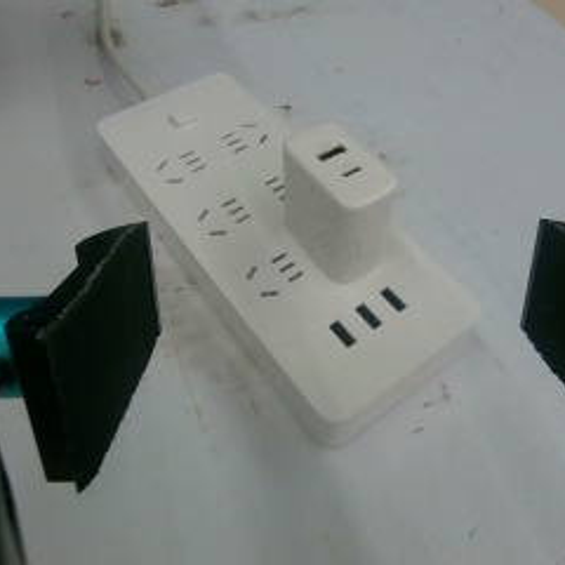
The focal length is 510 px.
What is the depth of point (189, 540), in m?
0.19
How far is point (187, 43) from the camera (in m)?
0.38
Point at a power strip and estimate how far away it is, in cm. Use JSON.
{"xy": [347, 342], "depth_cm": 20.6}
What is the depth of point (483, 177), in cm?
30.4
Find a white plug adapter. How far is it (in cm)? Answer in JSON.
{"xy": [340, 182], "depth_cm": 19.2}
